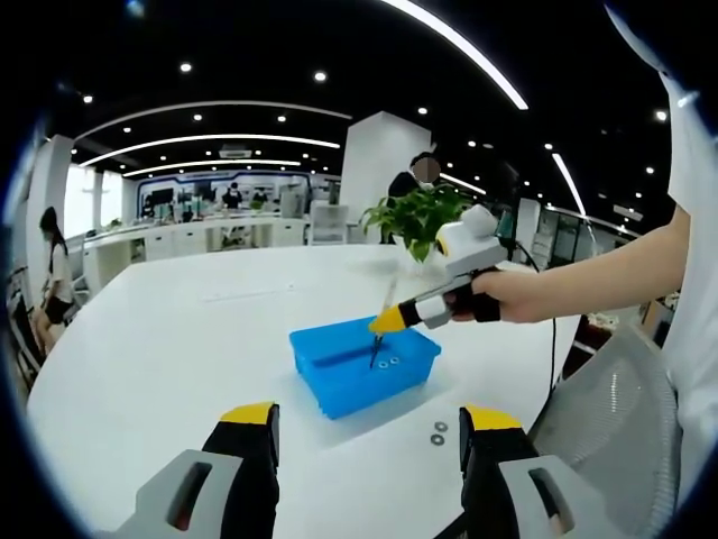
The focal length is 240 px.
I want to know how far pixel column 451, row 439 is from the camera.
That's 8.4 inches.
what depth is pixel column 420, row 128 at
I'd say 116.8 inches.
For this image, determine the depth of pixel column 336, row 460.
Maybe 7.1 inches.
